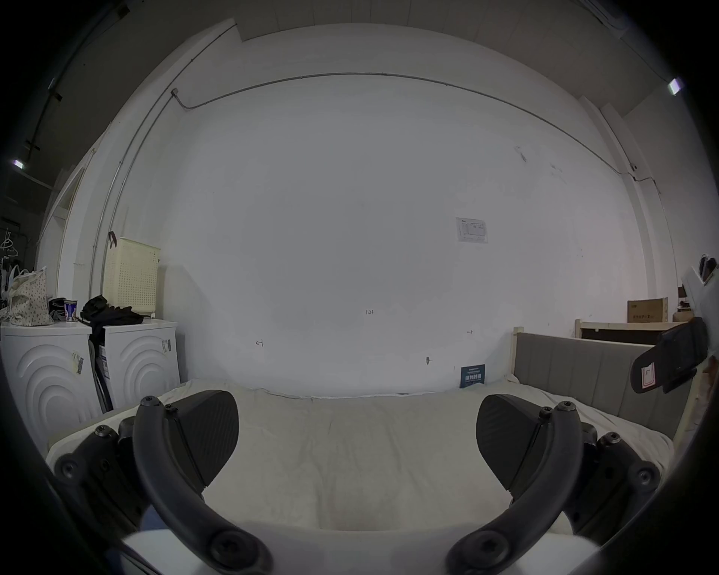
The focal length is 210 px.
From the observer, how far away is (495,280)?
3.978ft

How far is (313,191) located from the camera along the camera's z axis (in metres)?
1.241

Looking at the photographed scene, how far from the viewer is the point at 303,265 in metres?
1.203

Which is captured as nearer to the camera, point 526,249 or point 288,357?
point 288,357

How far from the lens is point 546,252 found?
124.0 centimetres

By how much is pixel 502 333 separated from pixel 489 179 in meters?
1.124

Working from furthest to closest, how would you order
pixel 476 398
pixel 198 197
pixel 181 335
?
pixel 198 197 → pixel 181 335 → pixel 476 398

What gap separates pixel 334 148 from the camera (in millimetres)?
1270

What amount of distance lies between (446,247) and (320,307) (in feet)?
2.742

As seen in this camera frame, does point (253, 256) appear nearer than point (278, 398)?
No

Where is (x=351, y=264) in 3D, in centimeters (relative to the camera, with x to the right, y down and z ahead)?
(-5.1, -14.1, 120.7)

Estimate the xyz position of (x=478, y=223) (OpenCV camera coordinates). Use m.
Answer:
(0.791, -0.438, 1.245)

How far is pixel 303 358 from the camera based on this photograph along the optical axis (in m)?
1.152

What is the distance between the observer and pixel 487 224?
4.088ft

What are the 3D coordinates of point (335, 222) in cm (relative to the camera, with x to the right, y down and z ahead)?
(-14.4, -39.5, 122.6)

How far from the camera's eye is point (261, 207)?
1.230 meters

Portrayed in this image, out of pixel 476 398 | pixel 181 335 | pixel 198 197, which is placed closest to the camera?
pixel 476 398

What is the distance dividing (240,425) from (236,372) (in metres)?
0.592

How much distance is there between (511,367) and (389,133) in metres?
1.822

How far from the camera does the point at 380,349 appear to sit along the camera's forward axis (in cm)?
116.4

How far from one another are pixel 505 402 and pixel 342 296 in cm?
113.6

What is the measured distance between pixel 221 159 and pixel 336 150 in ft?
3.116

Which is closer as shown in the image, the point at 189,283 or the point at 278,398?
the point at 278,398
